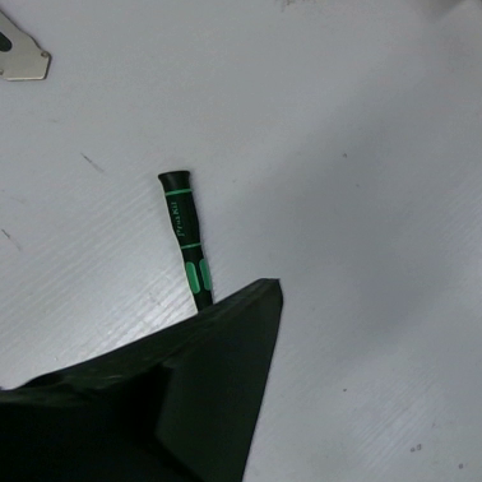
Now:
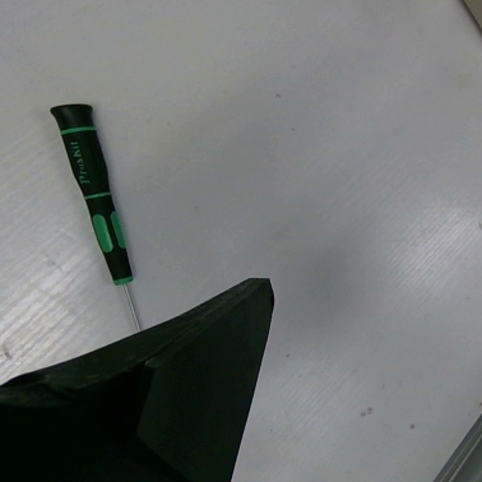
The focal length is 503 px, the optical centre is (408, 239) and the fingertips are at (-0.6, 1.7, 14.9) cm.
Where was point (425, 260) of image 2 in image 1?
[479, 307]
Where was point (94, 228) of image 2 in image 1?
[186, 273]
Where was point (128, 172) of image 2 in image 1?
[216, 224]
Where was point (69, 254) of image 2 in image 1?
[167, 293]
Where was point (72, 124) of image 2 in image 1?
[173, 187]
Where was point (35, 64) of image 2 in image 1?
[149, 138]
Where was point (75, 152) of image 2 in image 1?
[174, 210]
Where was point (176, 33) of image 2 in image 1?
[260, 105]
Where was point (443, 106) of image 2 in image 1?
out of view
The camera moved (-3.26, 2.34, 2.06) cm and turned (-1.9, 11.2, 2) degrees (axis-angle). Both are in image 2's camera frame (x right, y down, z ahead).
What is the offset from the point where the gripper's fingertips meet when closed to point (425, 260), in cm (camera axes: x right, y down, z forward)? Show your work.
Match in image 1: (479, 307)
Lens distortion: small
Corrected for the turn = (479, 307) rotated by (1.9, -11.2, -2) degrees = (382, 289)
Shift in x = 382 - 425 = -43 px
Pixels from centre = 382 - 408 = -26 px
Depth = (focal length * move right - pixels from centre * move ahead) / shift = (503 * (-3.26) - (-26) * 2.06) / (-43) = (-1639.78 - (-53.56)) / (-43) = -1586.22 / (-43) = 36.9 cm
Right of the camera = (x - centre x) * depth / focal length = (425 - 408) * 36.9 / 503 = 1.2 cm
Down from the camera = (y - centre y) * depth / focal length = (260 - 239) * 36.9 / 503 = 1.5 cm
From the fingertips = (right, down, depth) - fingertips = (1.2, 1.5, 36.9) - (-0.6, 1.7, 14.9) = (1.8, -0.2, 22.0) cm
Would closing now pinch that exact spot? no
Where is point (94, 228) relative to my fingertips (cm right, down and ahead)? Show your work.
Match in image 1: (186, 273)
Lens distortion: small
Corrected for the turn = (186, 273) rotated by (1.9, -11.2, -2) degrees = (58, 270)
Shift in y = 270 - 228 = 42 px
Pixels from centre = 270 - 239 = 31 px
Depth = (focal length * move down - pixels from centre * move ahead) / shift = (503 * 2.34 - 31 * 2.06) / 42 = (1177.02 - 63.86) / 42 = 1113.16 / 42 = 26.5 cm
Right of the camera: about -16.8 cm
Down from the camera: about -0.6 cm
From the fingertips = (right, down, depth) - fingertips = (-16.8, -0.6, 26.5) - (-0.6, 1.7, 14.9) = (-16.2, -2.3, 11.6) cm
Would closing now pinch that exact spot? no
